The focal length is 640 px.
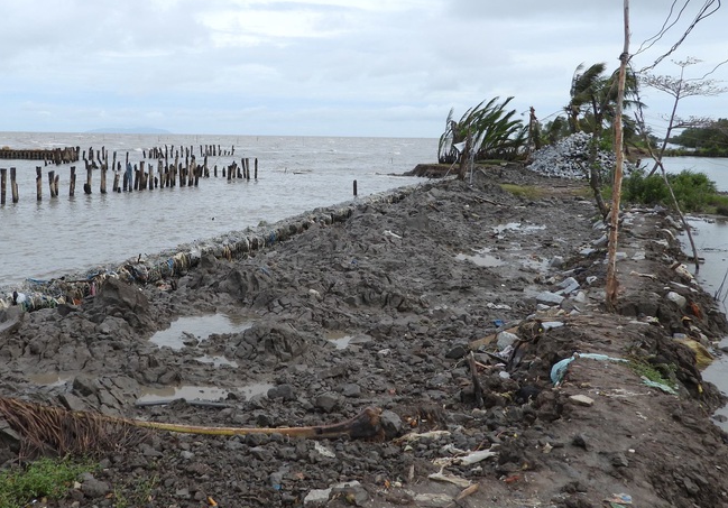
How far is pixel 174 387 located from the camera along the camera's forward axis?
569cm

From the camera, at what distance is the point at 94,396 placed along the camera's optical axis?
4.99m

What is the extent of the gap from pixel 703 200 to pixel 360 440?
1812 centimetres

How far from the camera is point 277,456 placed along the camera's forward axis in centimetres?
399

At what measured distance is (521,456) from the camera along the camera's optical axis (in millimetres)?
3728

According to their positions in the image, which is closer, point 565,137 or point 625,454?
point 625,454

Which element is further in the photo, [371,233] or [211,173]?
[211,173]

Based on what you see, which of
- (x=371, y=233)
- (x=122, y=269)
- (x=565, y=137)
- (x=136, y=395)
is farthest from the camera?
(x=565, y=137)

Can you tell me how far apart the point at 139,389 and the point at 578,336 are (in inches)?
156

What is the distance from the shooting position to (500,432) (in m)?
4.26

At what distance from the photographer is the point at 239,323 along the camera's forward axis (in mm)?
7658

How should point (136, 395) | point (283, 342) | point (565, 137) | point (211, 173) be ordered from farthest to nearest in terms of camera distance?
point (211, 173) > point (565, 137) > point (283, 342) > point (136, 395)

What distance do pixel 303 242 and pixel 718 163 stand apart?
36.4 meters

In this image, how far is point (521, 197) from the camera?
2059 centimetres

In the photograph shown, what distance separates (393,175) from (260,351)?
34.7 meters

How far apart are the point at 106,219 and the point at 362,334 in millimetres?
14106

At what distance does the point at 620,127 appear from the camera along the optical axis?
701 centimetres

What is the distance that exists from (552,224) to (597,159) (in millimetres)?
2139

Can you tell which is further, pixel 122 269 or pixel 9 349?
pixel 122 269

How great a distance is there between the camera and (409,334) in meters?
7.06

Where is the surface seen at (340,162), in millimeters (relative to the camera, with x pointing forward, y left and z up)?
(60031, 2207, 8600)

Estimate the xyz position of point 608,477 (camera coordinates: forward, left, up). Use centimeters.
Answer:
(358, -134, -123)

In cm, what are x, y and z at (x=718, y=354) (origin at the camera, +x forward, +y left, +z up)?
(679, -370, -105)
